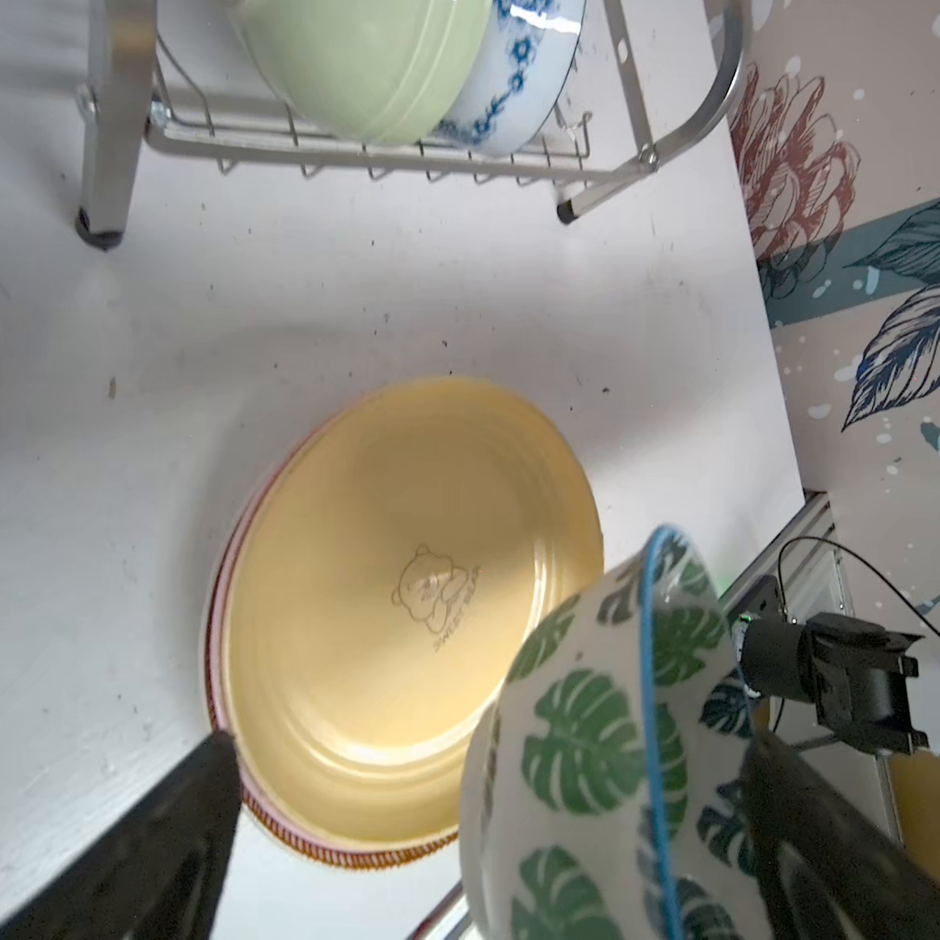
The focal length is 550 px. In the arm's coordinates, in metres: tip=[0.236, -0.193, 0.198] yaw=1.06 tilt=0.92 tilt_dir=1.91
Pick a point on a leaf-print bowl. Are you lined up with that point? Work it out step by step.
Leaf-print bowl: pixel (600, 810)
Where the gripper would land, going straight down: (229, 650)
Offset right in the image ≈ 0.006 m
Offset up in the image ≈ -0.003 m
Image right, in the arm's axes = (cos(yaw), sin(yaw)) = (cos(1.06), sin(1.06)) = (0.489, 0.872)
Image up, in the arm's axes = (-sin(yaw), cos(yaw)) = (-0.872, 0.489)
Move = offset right * image right + offset up * image up = 0.006 * (0.489, 0.872) + (-0.003) * (-0.872, 0.489) = (0.006, 0.004) m
Target = tip + move = (0.236, -0.193) + (0.006, 0.004) = (0.242, -0.189) m
Length of the move = sqrt(0.006^2 + 0.004^2) = 0.007 m
Lined up (within 0.02 m)? 0.007 < 0.02, so yes
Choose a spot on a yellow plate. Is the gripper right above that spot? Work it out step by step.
Yellow plate: pixel (423, 533)
Where the gripper would land, going straight down: (229, 650)
Offset right in the image ≈ 0.091 m
Offset up in the image ≈ 0.041 m
Image right, in the arm's axes = (cos(yaw), sin(yaw)) = (cos(1.06), sin(1.06)) = (0.489, 0.872)
Image up, in the arm's axes = (-sin(yaw), cos(yaw)) = (-0.872, 0.489)
Move = offset right * image right + offset up * image up = 0.091 * (0.489, 0.872) + 0.041 * (-0.872, 0.489) = (0.009, 0.099) m
Target = tip + move = (0.236, -0.193) + (0.009, 0.099) = (0.245, -0.094) m
Length of the move = sqrt(0.009^2 + 0.099^2) = 0.099 m
Lined up (within 0.02 m)? 0.099 >= 0.02, so no
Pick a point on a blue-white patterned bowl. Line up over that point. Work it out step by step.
Blue-white patterned bowl: pixel (499, 113)
Where the gripper would land, going straight down: (229, 650)
Offset right in the image ≈ 0.075 m
Offset up in the image ≈ 0.205 m
Image right, in the arm's axes = (cos(yaw), sin(yaw)) = (cos(1.06), sin(1.06)) = (0.489, 0.872)
Image up, in the arm's axes = (-sin(yaw), cos(yaw)) = (-0.872, 0.489)
Move = offset right * image right + offset up * image up = 0.075 * (0.489, 0.872) + 0.205 * (-0.872, 0.489) = (-0.142, 0.166) m
Target = tip + move = (0.236, -0.193) + (-0.142, 0.166) = (0.094, -0.027) m
Length of the move = sqrt((-0.142)^2 + 0.166^2) = 0.218 m
Lined up to begin with (within 0.02 m)? 0.218 >= 0.02, so no
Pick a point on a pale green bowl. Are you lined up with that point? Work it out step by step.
Pale green bowl: pixel (364, 42)
Where the gripper would land, going straight down: (229, 650)
Offset right in the image ≈ 0.004 m
Offset up in the image ≈ 0.181 m
Image right, in the arm's axes = (cos(yaw), sin(yaw)) = (cos(1.06), sin(1.06)) = (0.489, 0.872)
Image up, in the arm's axes = (-sin(yaw), cos(yaw)) = (-0.872, 0.489)
Move = offset right * image right + offset up * image up = 0.004 * (0.489, 0.872) + 0.181 * (-0.872, 0.489) = (-0.156, 0.092) m
Target = tip + move = (0.236, -0.193) + (-0.156, 0.092) = (0.080, -0.101) m
Length of the move = sqrt((-0.156)^2 + 0.092^2) = 0.181 m
Lined up (within 0.02 m)? 0.181 >= 0.02, so no
